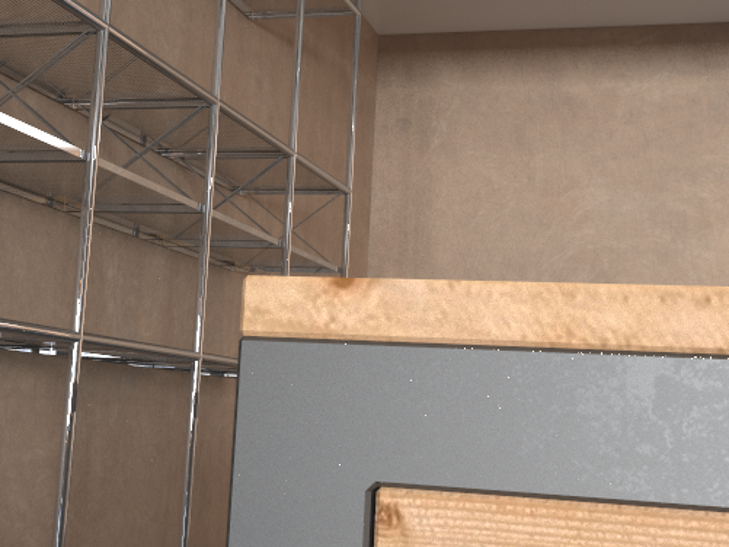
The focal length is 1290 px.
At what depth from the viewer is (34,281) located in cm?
284

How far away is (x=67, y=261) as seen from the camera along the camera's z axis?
2983mm

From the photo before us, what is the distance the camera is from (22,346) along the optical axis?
277cm

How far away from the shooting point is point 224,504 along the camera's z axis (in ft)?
13.2

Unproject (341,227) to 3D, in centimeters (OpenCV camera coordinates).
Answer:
(-9, -19, 520)

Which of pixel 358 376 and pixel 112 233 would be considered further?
pixel 112 233

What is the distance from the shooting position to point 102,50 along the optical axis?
7.60ft

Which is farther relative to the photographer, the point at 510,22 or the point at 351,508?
the point at 510,22

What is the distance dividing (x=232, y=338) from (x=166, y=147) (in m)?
0.81

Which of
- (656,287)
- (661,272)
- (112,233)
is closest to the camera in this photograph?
(656,287)

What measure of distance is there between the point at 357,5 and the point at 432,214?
5.52 ft

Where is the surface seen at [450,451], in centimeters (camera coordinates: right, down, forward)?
(3, 6, 48)

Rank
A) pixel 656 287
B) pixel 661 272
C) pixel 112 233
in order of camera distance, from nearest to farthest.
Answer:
pixel 656 287, pixel 112 233, pixel 661 272

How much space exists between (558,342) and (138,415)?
3008 millimetres

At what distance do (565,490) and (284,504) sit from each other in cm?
10

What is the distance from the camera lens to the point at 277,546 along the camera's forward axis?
492 mm

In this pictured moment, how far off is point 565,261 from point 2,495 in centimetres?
314

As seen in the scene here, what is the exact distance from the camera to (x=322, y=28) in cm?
489

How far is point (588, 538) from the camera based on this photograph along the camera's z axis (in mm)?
463

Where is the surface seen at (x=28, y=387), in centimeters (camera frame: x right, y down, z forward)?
(-74, 25, 283)

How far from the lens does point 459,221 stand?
5.52 metres

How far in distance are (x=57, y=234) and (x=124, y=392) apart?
543mm

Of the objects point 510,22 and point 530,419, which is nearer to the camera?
point 530,419
